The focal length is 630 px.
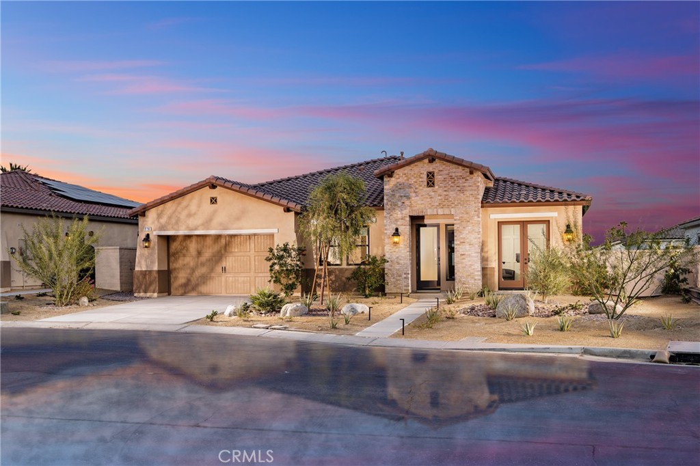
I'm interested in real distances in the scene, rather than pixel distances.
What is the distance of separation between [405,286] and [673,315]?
30.5 feet

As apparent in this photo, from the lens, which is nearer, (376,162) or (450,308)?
(450,308)

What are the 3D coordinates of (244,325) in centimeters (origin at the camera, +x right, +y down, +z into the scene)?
(-276, 242, 1645)

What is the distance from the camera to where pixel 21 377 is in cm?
970

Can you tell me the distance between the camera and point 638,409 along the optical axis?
7.77 metres

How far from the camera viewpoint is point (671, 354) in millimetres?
11703

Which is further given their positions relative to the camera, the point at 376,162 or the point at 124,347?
the point at 376,162

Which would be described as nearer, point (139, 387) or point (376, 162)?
point (139, 387)

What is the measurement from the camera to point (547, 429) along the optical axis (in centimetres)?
696

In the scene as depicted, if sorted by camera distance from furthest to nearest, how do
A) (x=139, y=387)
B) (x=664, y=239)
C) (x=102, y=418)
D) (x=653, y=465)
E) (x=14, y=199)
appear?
(x=14, y=199), (x=664, y=239), (x=139, y=387), (x=102, y=418), (x=653, y=465)

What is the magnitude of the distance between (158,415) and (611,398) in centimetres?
582

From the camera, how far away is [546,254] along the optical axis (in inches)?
806

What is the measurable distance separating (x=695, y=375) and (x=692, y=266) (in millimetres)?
11497

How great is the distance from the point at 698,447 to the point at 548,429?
1455mm

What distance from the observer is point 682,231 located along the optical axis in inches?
1268

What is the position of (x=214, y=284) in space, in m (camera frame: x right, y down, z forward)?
(-5.39, 2.06, 25.12)

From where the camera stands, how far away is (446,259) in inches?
970

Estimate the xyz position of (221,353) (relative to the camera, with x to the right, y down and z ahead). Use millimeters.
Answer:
(-2462, 2305, 12016)

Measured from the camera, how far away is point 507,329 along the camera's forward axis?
15.2m

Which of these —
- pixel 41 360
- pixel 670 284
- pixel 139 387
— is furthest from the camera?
pixel 670 284

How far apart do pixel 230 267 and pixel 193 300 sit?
232 cm

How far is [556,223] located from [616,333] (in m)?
9.97

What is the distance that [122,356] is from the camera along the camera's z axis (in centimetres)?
1166
